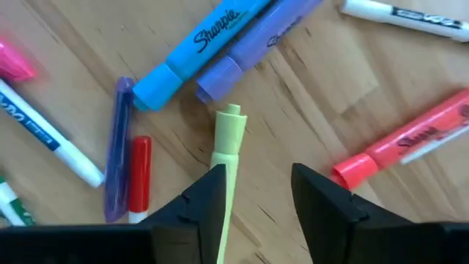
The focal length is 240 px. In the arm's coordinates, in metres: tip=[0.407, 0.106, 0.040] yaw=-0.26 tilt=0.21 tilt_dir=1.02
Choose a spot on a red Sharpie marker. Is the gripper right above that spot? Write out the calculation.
Red Sharpie marker: at (435, 128)
Where the gripper would land: (250, 149)
Gap right in the image ≈ 0.120 m
Gap up in the image ≈ 0.014 m
Image right, in the arm's axes = (cos(yaw), sin(yaw)) = (cos(-0.26), sin(-0.26)) = (0.966, -0.257)
Image up, in the arm's axes = (-sin(yaw), cos(yaw)) = (0.257, 0.966)
Move = gap right × image right + gap up × image up = 0.120 × (0.966, -0.257) + 0.014 × (0.257, 0.966) = (0.120, -0.017) m
Target = tip + move = (0.407, 0.106) + (0.120, -0.017) = (0.527, 0.089) m
Distance to move = √(0.120² + (-0.017)²) = 0.121 m
Lined up (within 0.02 m)? 0.121 ≥ 0.02, so no
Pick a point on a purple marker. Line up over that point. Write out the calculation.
Purple marker: at (286, 14)
Where the gripper would land: (250, 149)
Gap right in the image ≈ 0.017 m
Gap up in the image ≈ 0.079 m
Image right, in the arm's axes = (cos(yaw), sin(yaw)) = (cos(-0.26), sin(-0.26)) = (0.966, -0.257)
Image up, in the arm's axes = (-sin(yaw), cos(yaw)) = (0.257, 0.966)
Move = gap right × image right + gap up × image up = 0.017 × (0.966, -0.257) + 0.079 × (0.257, 0.966) = (0.037, 0.072) m
Target = tip + move = (0.407, 0.106) + (0.037, 0.072) = (0.444, 0.178) m
Distance to move = √(0.037² + 0.072²) = 0.081 m
Lined up already (within 0.02 m)? 0.081 ≥ 0.02, so no
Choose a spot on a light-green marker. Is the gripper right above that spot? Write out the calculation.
Light-green marker: at (230, 127)
Where the gripper would land: (250, 149)
Gap right in the image ≈ -0.014 m
Gap up in the image ≈ 0.017 m
Image right, in the arm's axes = (cos(yaw), sin(yaw)) = (cos(-0.26), sin(-0.26)) = (0.966, -0.257)
Image up, in the arm's axes = (-sin(yaw), cos(yaw)) = (0.257, 0.966)
Move = gap right × image right + gap up × image up = -0.014 × (0.966, -0.257) + 0.017 × (0.257, 0.966) = (-0.009, 0.020) m
Target = tip + move = (0.407, 0.106) + (-0.009, 0.020) = (0.398, 0.126) m
Distance to move = √((-0.009)² + 0.020²) = 0.022 m
Lined up (within 0.02 m)? 0.022 ≥ 0.02, so no
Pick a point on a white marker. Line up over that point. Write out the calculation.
White marker: at (15, 105)
Where the gripper would land: (250, 149)
Gap right in the image ≈ -0.129 m
Gap up in the image ≈ 0.030 m
Image right, in the arm's axes = (cos(yaw), sin(yaw)) = (cos(-0.26), sin(-0.26)) = (0.966, -0.257)
Image up, in the arm's axes = (-sin(yaw), cos(yaw)) = (0.257, 0.966)
Move = gap right × image right + gap up × image up = -0.129 × (0.966, -0.257) + 0.030 × (0.257, 0.966) = (-0.117, 0.062) m
Target = tip + move = (0.407, 0.106) + (-0.117, 0.062) = (0.290, 0.168) m
Distance to move = √((-0.117)² + 0.062²) = 0.132 m
Lined up already (within 0.02 m)? 0.132 ≥ 0.02, so no
